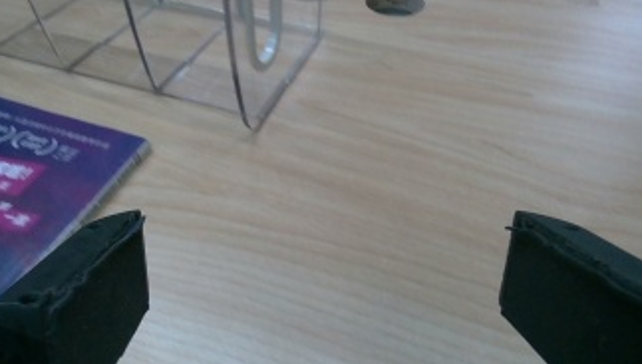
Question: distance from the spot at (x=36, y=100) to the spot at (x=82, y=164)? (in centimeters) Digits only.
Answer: 9.3

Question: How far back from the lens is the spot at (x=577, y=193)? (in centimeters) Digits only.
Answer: 24.0

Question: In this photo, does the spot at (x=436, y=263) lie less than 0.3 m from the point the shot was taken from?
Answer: Yes

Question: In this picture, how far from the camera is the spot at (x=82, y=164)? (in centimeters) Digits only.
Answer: 23.0

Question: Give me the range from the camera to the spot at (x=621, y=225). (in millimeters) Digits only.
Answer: 227

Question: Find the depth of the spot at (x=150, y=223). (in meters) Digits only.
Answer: 0.216

